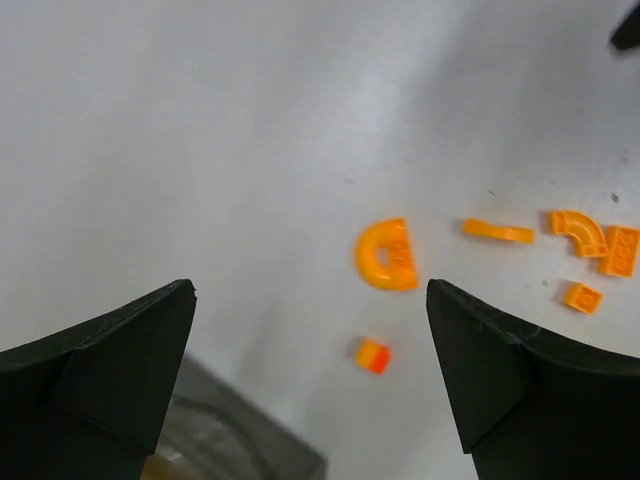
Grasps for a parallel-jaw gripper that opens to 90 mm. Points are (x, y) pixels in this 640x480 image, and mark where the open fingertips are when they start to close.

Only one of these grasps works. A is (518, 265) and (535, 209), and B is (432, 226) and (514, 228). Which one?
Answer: A

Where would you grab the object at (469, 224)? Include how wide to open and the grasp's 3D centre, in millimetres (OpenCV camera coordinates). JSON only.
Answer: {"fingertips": [[491, 255], [500, 207]], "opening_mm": 31, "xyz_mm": [114, -9, 256]}

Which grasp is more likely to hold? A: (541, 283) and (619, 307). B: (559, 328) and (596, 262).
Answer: A

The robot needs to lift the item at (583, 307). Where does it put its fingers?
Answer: [[552, 283], [607, 311]]

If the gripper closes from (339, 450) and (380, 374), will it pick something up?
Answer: No

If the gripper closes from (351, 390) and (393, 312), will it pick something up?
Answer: Yes

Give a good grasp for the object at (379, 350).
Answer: [[346, 338], [400, 367]]

